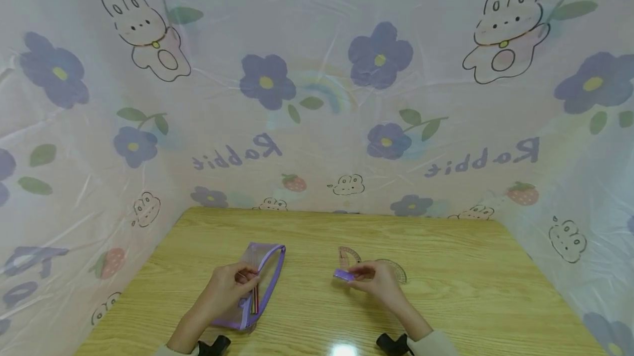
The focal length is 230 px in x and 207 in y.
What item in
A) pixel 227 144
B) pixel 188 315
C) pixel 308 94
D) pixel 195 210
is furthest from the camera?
pixel 195 210

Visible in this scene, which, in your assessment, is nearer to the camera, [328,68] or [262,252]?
[328,68]

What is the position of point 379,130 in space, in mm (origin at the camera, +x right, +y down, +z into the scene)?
(142, -121, 535)

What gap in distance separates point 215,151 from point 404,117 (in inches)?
18.09

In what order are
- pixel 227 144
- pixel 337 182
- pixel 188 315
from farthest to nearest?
pixel 337 182 → pixel 227 144 → pixel 188 315

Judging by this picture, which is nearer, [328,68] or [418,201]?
[328,68]

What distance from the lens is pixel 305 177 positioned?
652 mm

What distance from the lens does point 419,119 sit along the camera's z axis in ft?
1.638

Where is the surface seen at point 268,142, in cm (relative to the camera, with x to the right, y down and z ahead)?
(-12.0, -9.8, 57.5)

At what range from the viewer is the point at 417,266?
587 mm

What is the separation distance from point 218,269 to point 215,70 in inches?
16.91

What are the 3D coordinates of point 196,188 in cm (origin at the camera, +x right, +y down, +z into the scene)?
(-36.7, 3.6, 71.2)

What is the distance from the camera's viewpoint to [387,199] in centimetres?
68.1

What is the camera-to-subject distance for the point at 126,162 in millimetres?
528

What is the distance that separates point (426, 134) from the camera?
1.724 feet

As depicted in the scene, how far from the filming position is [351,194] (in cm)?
68.2

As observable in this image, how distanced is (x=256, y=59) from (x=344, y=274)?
52.3cm

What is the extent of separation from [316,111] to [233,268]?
0.391 metres

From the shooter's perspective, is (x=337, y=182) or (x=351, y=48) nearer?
(x=351, y=48)

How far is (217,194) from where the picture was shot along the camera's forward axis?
0.726 meters

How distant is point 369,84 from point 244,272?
19.60 inches

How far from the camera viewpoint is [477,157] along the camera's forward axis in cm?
56.9

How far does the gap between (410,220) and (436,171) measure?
20.7 cm
